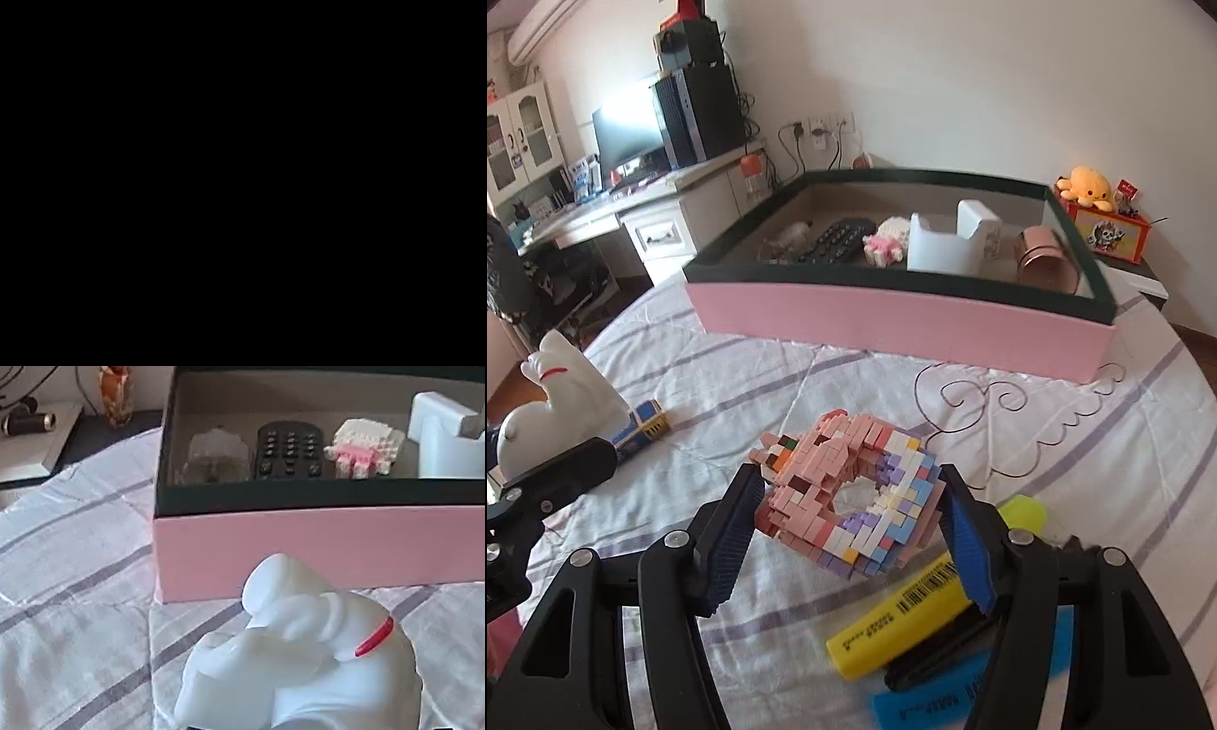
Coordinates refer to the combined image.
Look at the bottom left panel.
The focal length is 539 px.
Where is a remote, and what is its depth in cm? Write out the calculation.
Pixel: (288, 451)
Edge pixels: (255, 450), (324, 450)
Apparent size = 324 - 255 = 69 px
True size ≈ 4.4 cm
Distance from the camera = focal length * true size / apparent size = 539 * 4.4 / 69 = 34.4 cm
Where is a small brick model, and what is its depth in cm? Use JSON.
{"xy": [367, 447], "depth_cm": 33.7}
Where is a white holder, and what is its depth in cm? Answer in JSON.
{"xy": [457, 446], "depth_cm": 29.4}
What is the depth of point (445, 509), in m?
0.25
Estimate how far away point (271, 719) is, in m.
0.10
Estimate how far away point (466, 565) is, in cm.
27.0
